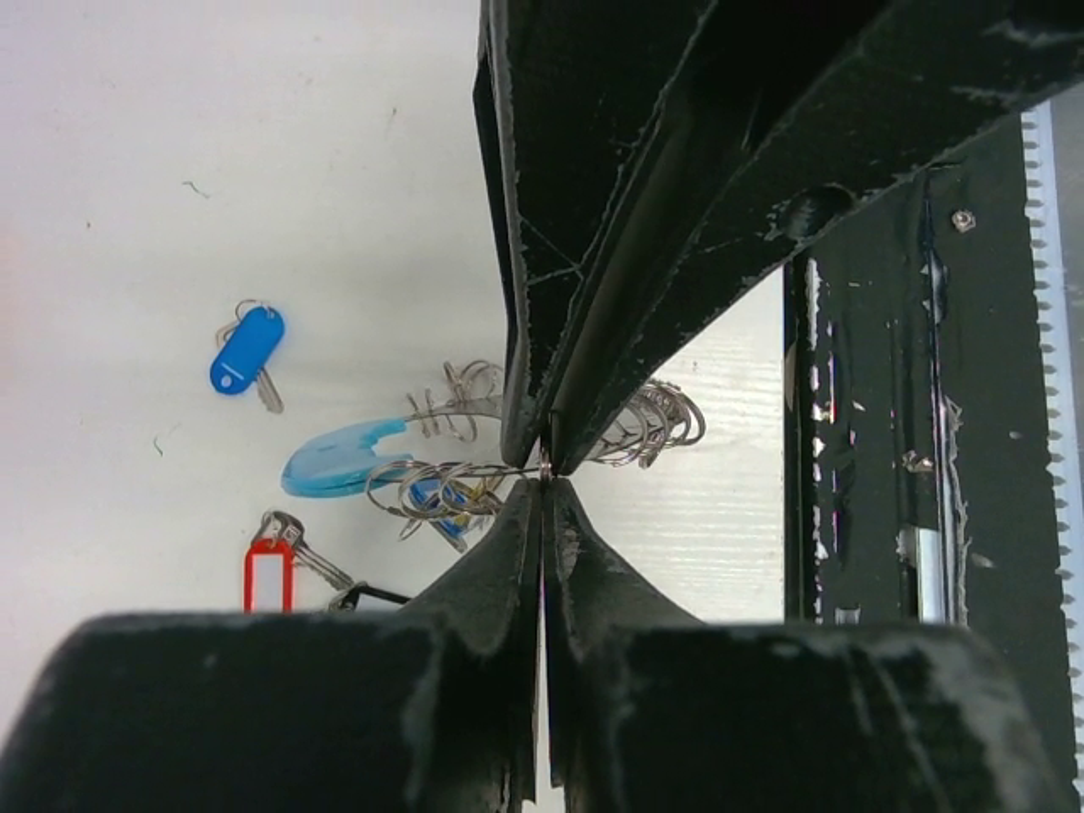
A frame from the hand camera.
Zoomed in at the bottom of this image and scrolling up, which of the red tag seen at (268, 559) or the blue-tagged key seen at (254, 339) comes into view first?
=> The red tag
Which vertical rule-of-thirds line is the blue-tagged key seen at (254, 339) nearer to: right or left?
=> Left
